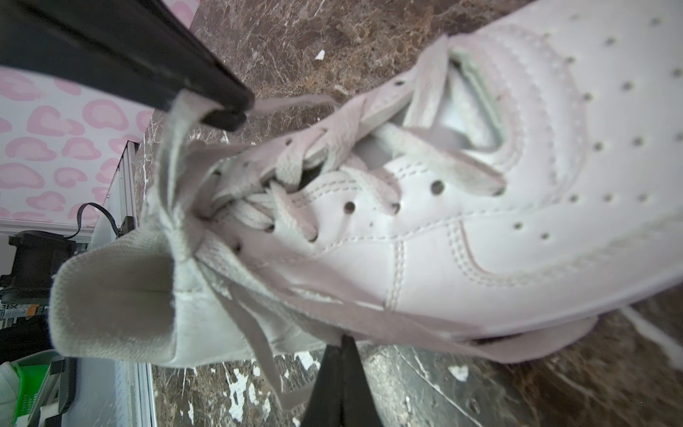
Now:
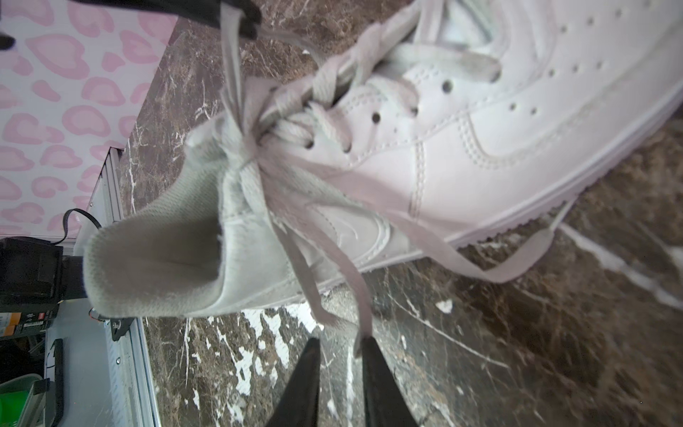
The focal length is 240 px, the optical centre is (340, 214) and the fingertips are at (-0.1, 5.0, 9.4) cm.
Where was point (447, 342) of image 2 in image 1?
[460, 416]
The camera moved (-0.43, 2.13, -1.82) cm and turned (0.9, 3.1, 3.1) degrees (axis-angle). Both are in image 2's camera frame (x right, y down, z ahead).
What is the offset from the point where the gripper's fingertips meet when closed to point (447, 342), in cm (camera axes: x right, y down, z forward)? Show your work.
Same point in image 1: (460, 416)
Lens distortion: small
Without the rotation = (460, 416) rotated by (-0.9, -3.1, -3.1) degrees = (456, 411)
Disparity in y = 411 - 342 = 69 px
Pixels from centre = 411 - 214 = 197 px
Depth = (focal length * move down - pixels from centre * move ahead) / disparity = (240 * 2.13 - 197 * (-1.82)) / 69 = (511.2 - (-358.54)) / 69 = 869.74 / 69 = 12.6 cm
Right of the camera ~ 5.6 cm
Down from the camera ~ 6.3 cm
Offset = (right, down, depth) - fingertips = (5.6, 6.3, 12.6) - (-0.1, 5.0, 9.4) = (5.7, 1.3, 3.2) cm
Would the fingertips close on that exact spot? no
